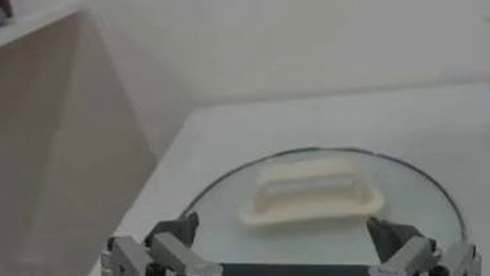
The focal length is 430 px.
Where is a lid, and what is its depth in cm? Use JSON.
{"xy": [320, 187], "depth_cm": 40.1}
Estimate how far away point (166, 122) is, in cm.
77.7
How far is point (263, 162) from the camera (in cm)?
54.6
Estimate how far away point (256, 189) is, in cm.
40.6
